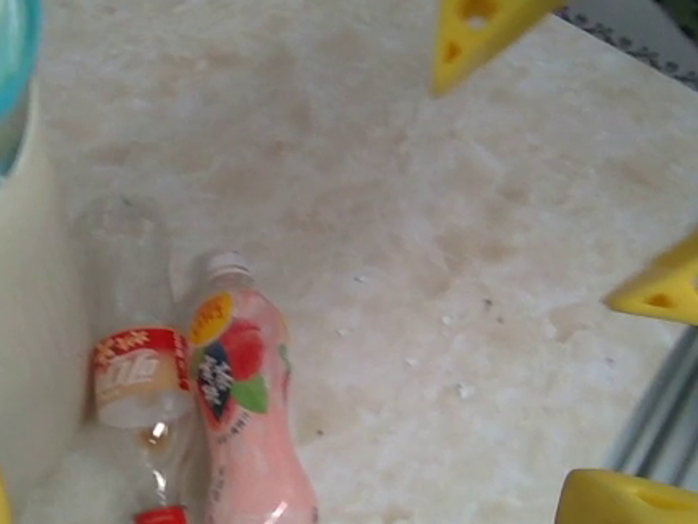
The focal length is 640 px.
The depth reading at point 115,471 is 40 cm.
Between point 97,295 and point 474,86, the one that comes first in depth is point 97,295.
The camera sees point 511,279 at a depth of 54 cm.
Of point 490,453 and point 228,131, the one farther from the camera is point 228,131.
